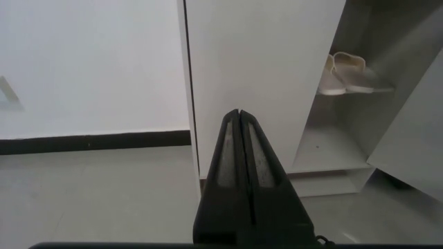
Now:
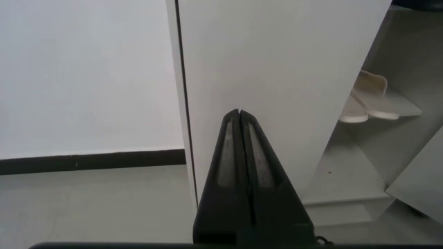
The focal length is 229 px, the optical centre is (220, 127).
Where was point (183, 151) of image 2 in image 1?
[188, 132]
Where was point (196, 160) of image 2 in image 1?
[199, 124]
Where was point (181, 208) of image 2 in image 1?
[185, 181]
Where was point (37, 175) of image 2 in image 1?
[54, 154]
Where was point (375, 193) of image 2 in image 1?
[357, 163]
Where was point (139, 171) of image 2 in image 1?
[146, 150]
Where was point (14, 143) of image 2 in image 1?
[34, 124]
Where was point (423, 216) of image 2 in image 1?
[403, 188]
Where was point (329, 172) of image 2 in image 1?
[317, 146]
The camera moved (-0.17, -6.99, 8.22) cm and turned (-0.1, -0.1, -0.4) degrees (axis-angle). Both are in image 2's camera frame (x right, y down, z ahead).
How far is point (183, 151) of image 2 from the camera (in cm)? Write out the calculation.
In image 1: (188, 132)
Lens distortion: small
With the camera's turn undone = (188, 132) rotated by (0.1, 0.1, 0.4) degrees = (188, 131)
Disparity in y = 131 - 151 = -20 px
Pixels from centre = 131 - 127 = 4 px
Depth = (focal length * move down - pixels from centre * move ahead) / disparity = (229 * (-6.99) - 4 * 8.22) / (-20) = (-1600.71 - 32.88) / (-20) = -1633.59 / (-20) = 81.7 cm
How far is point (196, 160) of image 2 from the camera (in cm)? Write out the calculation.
In image 1: (199, 124)
Lens distortion: small
With the camera's turn undone = (199, 124) rotated by (0.1, 0.1, 0.4) degrees = (199, 123)
Disparity in y = 123 - 160 = -37 px
Pixels from centre = 123 - 127 = -4 px
Depth = (focal length * move down - pixels from centre * move ahead) / disparity = (229 * (-6.99) - (-4) * 8.22) / (-37) = (-1600.71 - (-32.88)) / (-37) = -1567.83 / (-37) = 42.4 cm
